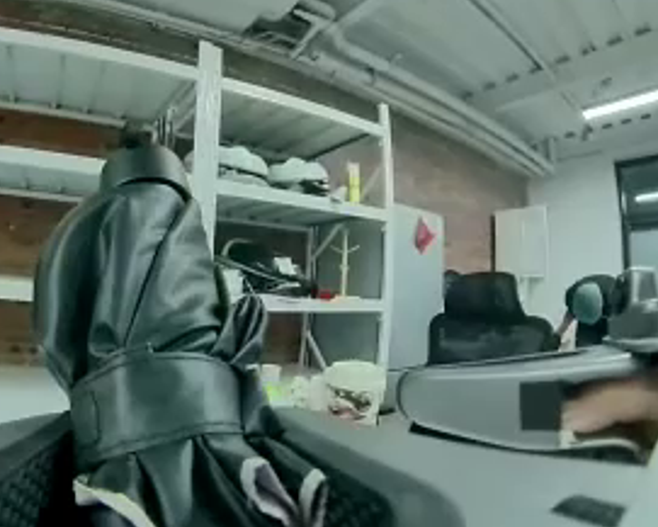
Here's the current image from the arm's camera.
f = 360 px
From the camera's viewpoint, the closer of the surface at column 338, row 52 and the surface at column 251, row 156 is the surface at column 251, row 156.
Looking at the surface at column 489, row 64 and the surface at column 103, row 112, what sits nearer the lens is the surface at column 103, row 112.
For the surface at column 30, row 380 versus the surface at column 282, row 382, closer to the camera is the surface at column 30, row 380.
